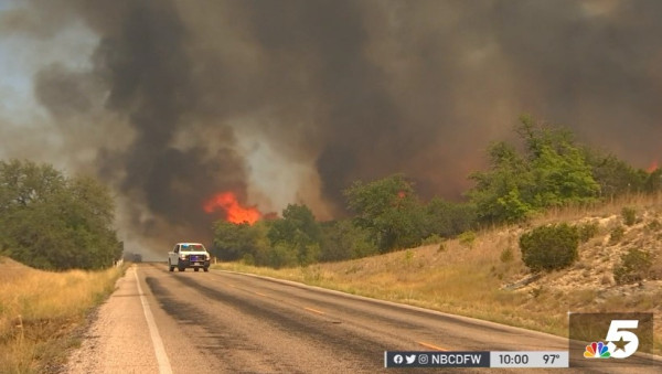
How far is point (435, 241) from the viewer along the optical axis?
5256 cm

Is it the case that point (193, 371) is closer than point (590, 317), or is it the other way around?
point (193, 371)

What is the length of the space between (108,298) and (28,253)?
48.6 meters

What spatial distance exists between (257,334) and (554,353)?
236 inches

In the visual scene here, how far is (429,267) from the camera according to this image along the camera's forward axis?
35.1 metres

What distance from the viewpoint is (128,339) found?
11.8m

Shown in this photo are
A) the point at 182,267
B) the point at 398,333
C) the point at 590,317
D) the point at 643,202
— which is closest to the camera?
the point at 398,333

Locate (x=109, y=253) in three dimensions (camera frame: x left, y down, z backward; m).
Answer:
(29.34, 8.78, -76.12)

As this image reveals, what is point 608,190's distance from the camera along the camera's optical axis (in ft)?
192

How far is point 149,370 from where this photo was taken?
8.65 metres

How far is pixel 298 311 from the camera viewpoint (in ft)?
56.8

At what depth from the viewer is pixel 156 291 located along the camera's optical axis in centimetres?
2520

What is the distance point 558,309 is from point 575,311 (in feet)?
3.64

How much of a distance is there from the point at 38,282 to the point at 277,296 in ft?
49.5

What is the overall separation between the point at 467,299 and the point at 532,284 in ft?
8.70

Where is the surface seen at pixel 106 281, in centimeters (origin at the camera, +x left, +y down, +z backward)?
(1222, 517, -3125)

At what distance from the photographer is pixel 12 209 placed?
260 feet

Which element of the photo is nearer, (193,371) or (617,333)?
(193,371)

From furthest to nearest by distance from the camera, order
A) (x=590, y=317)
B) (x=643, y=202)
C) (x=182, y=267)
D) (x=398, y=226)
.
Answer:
1. (x=398, y=226)
2. (x=182, y=267)
3. (x=643, y=202)
4. (x=590, y=317)

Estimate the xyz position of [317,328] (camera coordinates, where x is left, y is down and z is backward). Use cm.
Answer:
(32, 333, -1352)

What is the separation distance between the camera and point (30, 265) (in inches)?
2495

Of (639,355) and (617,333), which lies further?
(617,333)

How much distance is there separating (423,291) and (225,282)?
10617 mm
